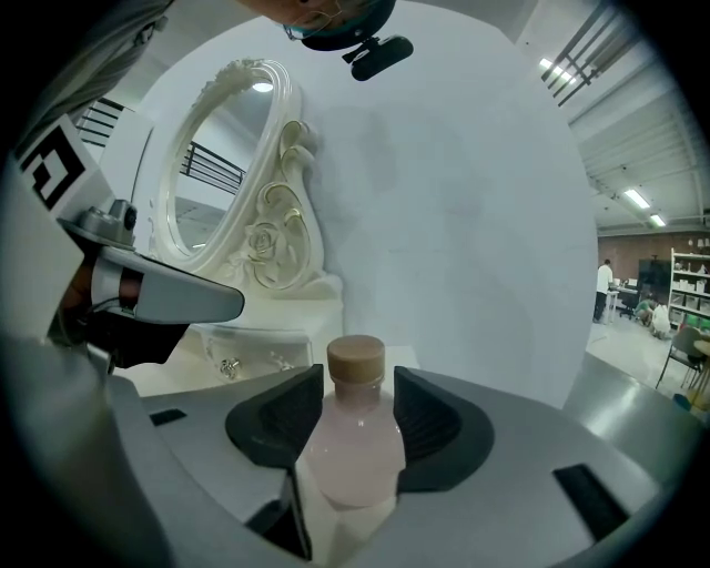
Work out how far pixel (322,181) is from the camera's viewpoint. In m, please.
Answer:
0.274
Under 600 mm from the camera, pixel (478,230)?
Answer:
Yep
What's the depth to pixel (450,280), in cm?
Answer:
25.7
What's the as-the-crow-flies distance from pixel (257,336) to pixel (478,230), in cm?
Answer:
35.2
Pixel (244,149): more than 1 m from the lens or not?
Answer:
Yep
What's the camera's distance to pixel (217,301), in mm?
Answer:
95
